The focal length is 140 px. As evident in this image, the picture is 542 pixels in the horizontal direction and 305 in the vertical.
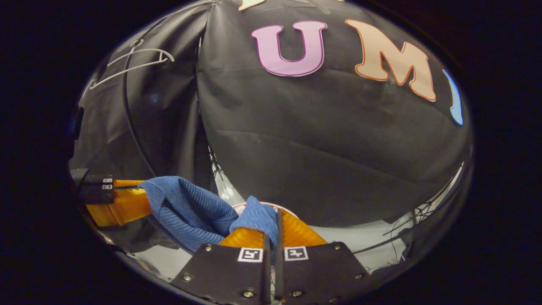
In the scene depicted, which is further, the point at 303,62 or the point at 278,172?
the point at 278,172

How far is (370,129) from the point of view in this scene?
0.328m

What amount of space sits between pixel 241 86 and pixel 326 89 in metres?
0.314

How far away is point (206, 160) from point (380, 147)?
758mm

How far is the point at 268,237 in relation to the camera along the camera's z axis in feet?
0.282

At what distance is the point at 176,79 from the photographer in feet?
1.291

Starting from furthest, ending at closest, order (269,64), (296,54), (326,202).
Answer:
(326,202)
(269,64)
(296,54)

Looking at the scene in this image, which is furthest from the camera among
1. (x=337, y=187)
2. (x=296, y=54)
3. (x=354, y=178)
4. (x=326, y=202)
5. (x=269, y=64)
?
(x=326, y=202)

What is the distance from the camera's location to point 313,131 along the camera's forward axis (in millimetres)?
418

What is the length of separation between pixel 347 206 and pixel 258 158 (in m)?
0.473

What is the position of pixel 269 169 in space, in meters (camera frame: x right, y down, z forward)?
(-0.009, 0.065, 0.554)

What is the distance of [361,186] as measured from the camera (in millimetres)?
425

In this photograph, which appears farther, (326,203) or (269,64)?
(326,203)

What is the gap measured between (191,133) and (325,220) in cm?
86.7

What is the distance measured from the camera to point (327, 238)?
0.686 metres

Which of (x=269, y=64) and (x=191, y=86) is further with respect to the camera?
(x=191, y=86)

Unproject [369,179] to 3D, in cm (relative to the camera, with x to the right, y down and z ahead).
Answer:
(35.7, 9.8, 39.5)

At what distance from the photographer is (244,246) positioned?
0.073m

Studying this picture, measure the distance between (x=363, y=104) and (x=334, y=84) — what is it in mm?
108

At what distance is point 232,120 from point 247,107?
9.2 cm

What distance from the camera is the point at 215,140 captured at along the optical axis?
0.590 metres

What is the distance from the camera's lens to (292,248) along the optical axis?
6.7 centimetres

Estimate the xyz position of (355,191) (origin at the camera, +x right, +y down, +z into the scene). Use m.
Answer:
(0.331, 0.162, 0.451)
